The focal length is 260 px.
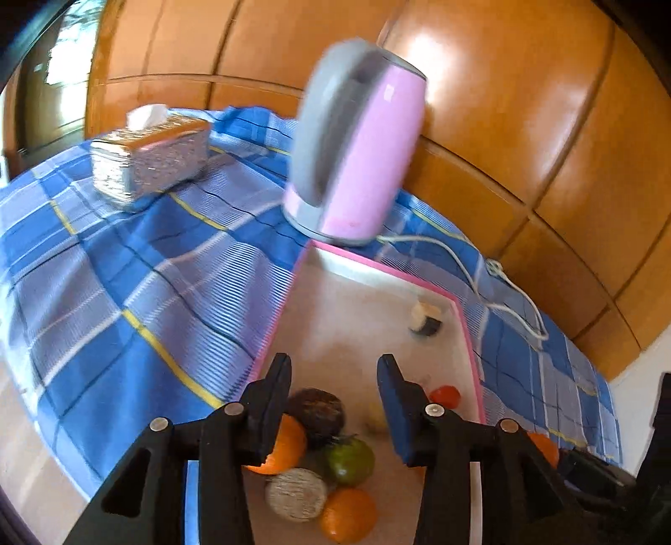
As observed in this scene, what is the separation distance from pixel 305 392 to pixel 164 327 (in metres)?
0.120

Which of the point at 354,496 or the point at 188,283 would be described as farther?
the point at 188,283

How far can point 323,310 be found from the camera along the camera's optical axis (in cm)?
24.3

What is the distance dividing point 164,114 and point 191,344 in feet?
1.084

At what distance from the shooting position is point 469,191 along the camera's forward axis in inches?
16.29

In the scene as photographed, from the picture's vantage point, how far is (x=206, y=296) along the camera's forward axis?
21.0cm

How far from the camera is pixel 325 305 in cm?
24.7

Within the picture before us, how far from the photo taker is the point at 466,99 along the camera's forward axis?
1.028ft

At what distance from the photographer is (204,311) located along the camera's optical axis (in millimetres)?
199

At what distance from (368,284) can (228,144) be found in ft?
1.445

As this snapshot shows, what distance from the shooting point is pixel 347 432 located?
0.550 ft

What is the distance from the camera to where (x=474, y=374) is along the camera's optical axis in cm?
21.1

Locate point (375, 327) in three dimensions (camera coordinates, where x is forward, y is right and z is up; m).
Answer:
(0.250, 0.042, -0.035)

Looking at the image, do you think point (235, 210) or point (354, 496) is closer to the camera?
point (354, 496)

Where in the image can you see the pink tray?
(470, 336)

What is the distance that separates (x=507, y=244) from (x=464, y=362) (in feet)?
1.155

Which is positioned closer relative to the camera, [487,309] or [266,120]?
[487,309]

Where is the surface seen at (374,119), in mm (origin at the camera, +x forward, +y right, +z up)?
(214, 42, 173)
